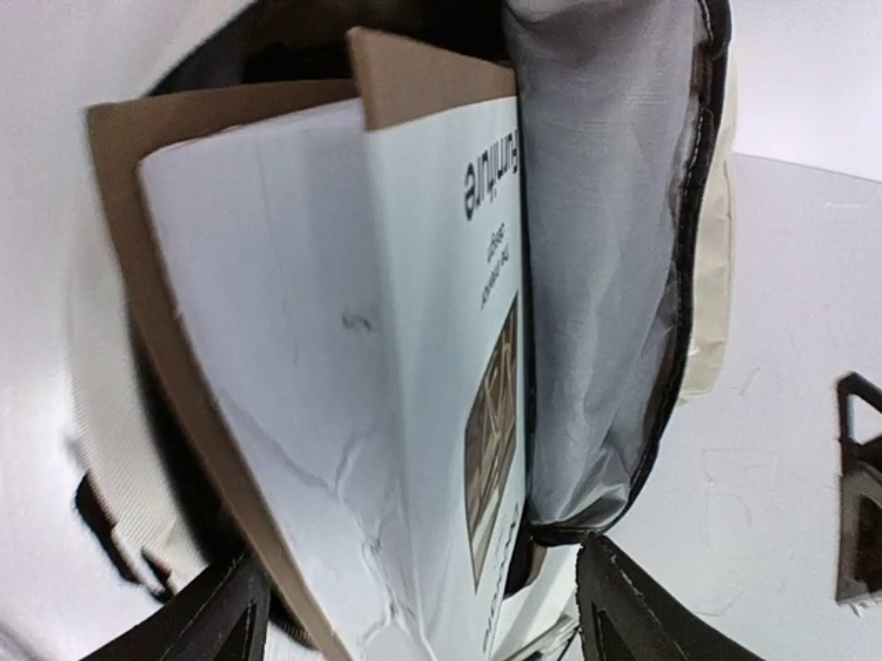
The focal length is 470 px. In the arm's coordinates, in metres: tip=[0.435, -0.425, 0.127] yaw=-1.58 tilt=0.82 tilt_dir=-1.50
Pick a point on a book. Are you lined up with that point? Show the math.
Book: at (345, 357)
Going straight down, the gripper lands at: (213, 381)
Error right in the image ≈ -0.016 m (measured parallel to the ground, though from here the point appears right of the landing spot)
Error up in the image ≈ 0.055 m
Image right, in the arm's axes = (cos(yaw), sin(yaw)) = (cos(-1.58), sin(-1.58)) = (-0.009, -1.000)
Image up, in the arm's axes = (-sin(yaw), cos(yaw)) = (1.000, -0.009)
Move = error right × image right + error up × image up = -0.016 × (-0.009, -1.000) + 0.055 × (1.000, -0.009) = (0.055, 0.016) m
Goal = tip + move = (0.435, -0.425) + (0.055, 0.016) = (0.490, -0.409) m
Distance to move = √(0.055² + 0.016²) = 0.057 m
Lined up (within 0.02 m)? 0.057 ≥ 0.02, so no
